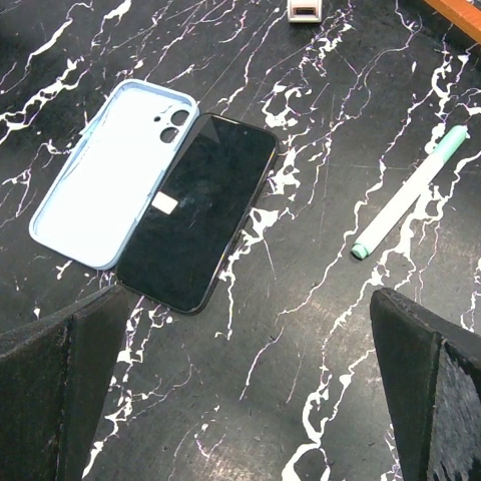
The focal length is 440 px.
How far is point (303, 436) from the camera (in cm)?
26.5
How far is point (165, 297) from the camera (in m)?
0.295
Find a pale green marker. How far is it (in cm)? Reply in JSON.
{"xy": [397, 207], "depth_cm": 30.0}
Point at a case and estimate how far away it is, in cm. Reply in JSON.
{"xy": [92, 207], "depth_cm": 32.6}
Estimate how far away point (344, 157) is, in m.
0.322
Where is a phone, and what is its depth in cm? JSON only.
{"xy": [181, 243], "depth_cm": 30.6}
